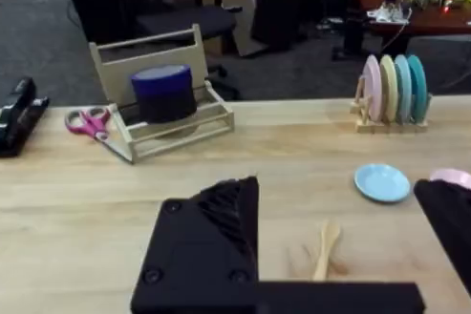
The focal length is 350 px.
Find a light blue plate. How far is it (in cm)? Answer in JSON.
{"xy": [381, 182], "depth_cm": 52.1}
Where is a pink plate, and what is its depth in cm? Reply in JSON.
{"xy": [373, 91], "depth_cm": 57.8}
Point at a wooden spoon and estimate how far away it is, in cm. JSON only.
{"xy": [331, 231], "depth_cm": 45.6}
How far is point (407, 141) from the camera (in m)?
0.607
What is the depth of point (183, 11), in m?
2.173
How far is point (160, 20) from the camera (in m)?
2.059
